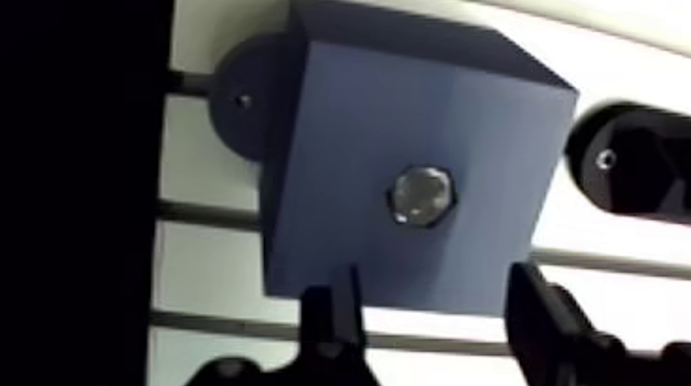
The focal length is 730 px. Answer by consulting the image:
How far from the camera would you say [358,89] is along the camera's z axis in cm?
18.0

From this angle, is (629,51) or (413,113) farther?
(629,51)

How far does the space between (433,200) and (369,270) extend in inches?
1.07

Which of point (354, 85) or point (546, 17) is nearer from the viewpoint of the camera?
point (354, 85)

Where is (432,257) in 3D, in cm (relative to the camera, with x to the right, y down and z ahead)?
(2.5, 1.8, 20.5)

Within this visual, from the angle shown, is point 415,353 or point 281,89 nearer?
point 281,89

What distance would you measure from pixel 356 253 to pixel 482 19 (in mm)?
102

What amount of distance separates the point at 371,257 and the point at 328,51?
0.197ft

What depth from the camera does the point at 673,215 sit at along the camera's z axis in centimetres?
25.0

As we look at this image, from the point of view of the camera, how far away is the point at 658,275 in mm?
310

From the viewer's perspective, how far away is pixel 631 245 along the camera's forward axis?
300 millimetres

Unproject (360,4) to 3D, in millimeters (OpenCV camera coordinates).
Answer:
(5, -62, 234)

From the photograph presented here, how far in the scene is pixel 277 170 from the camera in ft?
0.67

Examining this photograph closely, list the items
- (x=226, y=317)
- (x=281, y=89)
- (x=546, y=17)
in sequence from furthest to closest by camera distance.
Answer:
(x=226, y=317), (x=546, y=17), (x=281, y=89)

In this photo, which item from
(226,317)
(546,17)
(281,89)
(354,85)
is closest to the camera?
(354,85)

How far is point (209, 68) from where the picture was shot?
0.24 meters

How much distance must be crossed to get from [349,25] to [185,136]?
3.27 inches

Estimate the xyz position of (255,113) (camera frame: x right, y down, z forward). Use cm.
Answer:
(-3.0, -2.7, 24.1)

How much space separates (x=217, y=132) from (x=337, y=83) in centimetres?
7.6

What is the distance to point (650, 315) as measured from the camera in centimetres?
32.0

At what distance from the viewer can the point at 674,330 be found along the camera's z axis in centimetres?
32.4

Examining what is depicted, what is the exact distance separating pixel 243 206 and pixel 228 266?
0.090ft

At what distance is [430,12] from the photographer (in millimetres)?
245
